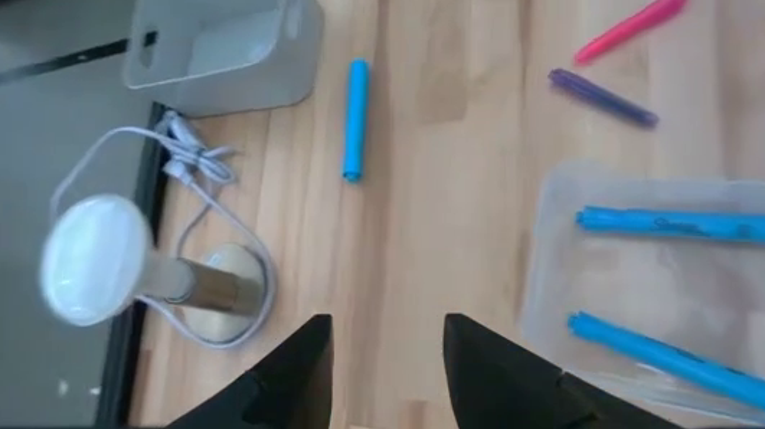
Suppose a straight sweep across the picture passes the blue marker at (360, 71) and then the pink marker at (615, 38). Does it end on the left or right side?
Right

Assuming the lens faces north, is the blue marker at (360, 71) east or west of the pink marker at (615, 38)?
West

